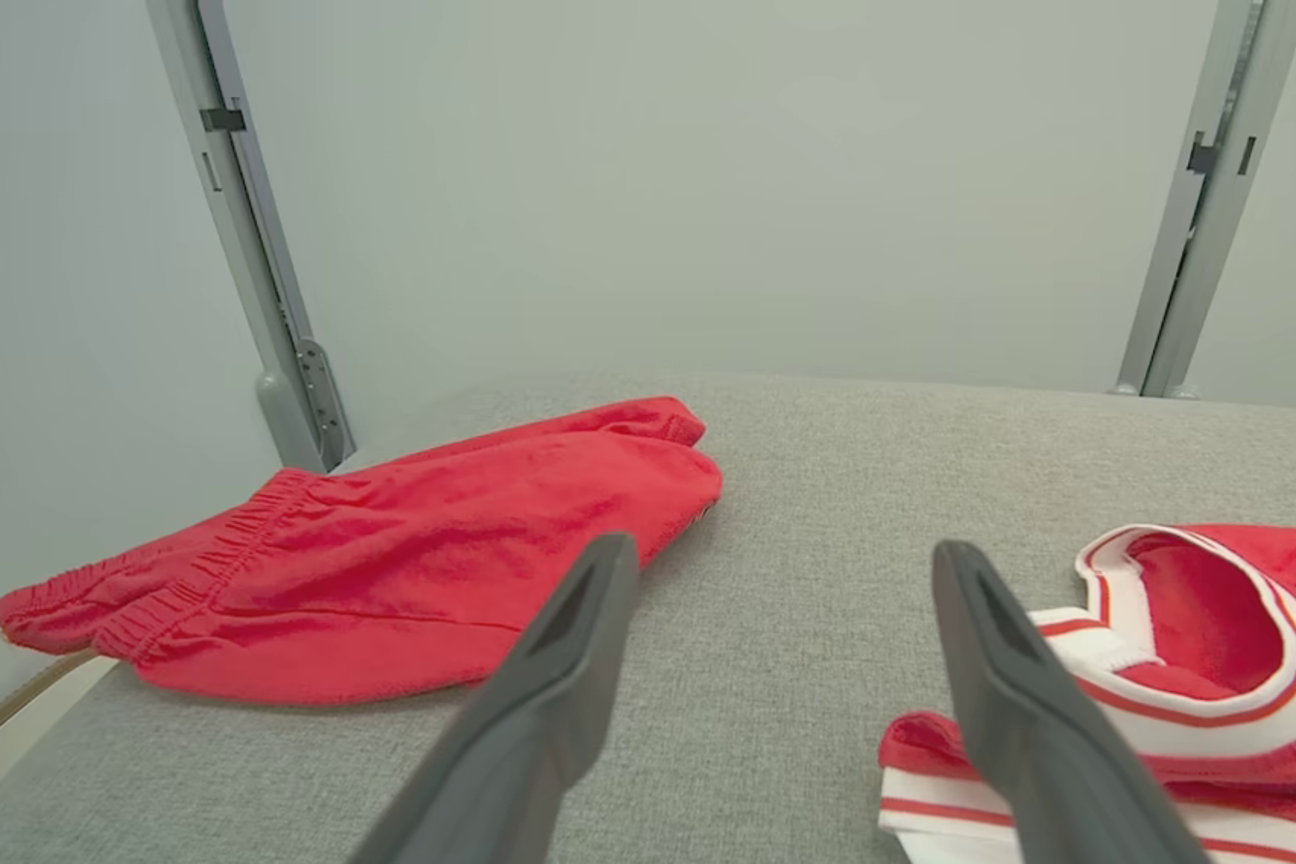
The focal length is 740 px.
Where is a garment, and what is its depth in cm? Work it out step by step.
Pixel: (345, 594)
Endpoints: (28, 645), (704, 510)
Apparent span = sqrt((704 - 28)^2 + (645 - 510)^2) = 689 px
Physical span ≈ 28.1 cm
Depth = focal length * physical span / apparent span = 740 * 28.1 / 689 = 30.2 cm
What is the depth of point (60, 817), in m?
0.22
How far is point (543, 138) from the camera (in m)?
0.76
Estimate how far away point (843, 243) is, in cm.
78.6
